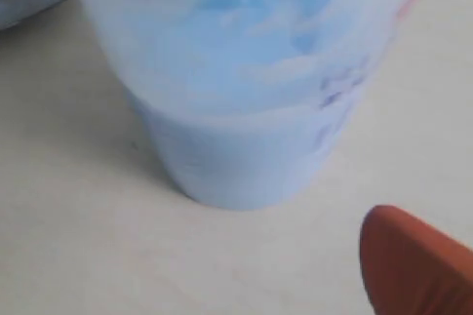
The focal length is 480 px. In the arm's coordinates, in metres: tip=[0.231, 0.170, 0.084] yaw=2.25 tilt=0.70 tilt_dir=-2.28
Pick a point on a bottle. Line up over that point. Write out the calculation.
Bottle: at (248, 72)
Where the gripper would land: (202, 261)
Gap right in the picture ≈ 0.018 m
Gap up in the picture ≈ 0.034 m
Picture right, in the arm's axes = (cos(yaw), sin(yaw)) = (cos(2.25), sin(2.25)) = (-0.628, 0.778)
Picture up, in the arm's axes = (-sin(yaw), cos(yaw)) = (-0.778, -0.628)
Move = gap right × picture right + gap up × picture up = 0.018 × (-0.628, 0.778) + 0.034 × (-0.778, -0.628) = (-0.038, -0.007) m
Goal = tip + move = (0.231, 0.170) + (-0.038, -0.007) = (0.193, 0.163) m
Distance to move = √((-0.038)² + (-0.007)²) = 0.039 m
Lined up before the move (within 0.02 m)? 0.039 ≥ 0.02, so no
